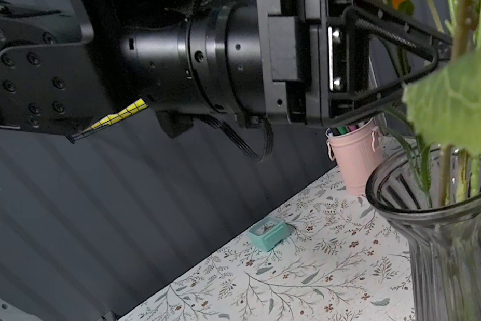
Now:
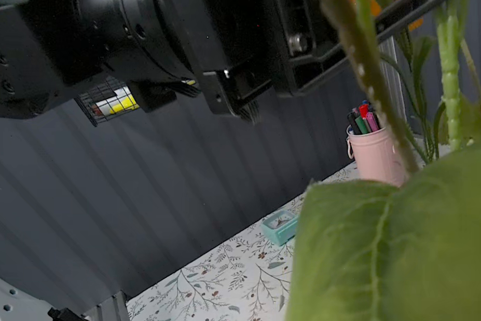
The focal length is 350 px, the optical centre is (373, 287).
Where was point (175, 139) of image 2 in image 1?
[156, 155]
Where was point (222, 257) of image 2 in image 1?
[210, 268]
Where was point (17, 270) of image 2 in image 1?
[3, 297]
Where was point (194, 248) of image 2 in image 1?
[182, 263]
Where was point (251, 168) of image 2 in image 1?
[234, 179]
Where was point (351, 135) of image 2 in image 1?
[331, 137]
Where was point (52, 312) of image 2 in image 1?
out of view
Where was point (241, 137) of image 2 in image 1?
[222, 149]
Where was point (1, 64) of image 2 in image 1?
moved
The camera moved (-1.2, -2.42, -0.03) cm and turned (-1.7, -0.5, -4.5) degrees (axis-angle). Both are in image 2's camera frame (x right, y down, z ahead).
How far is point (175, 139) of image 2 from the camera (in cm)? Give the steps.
Match in image 1: (156, 155)
Lens distortion: small, but non-square pixels can throw off triangulation
Estimated depth ≈ 66.0 cm
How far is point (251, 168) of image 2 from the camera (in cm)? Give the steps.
Match in image 1: (234, 179)
Lens distortion: small, but non-square pixels can throw off triangulation
Estimated depth ≈ 76.3 cm
